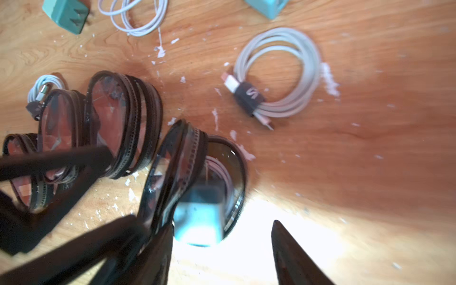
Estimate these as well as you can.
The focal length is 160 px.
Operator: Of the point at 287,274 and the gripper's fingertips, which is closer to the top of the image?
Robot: the gripper's fingertips
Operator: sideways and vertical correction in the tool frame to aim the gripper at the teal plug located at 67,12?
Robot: left 8.2 inches; up 5.3 inches
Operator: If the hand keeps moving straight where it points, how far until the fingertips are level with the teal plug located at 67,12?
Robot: about 7.6 inches
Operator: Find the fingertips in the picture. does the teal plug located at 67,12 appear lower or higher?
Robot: higher
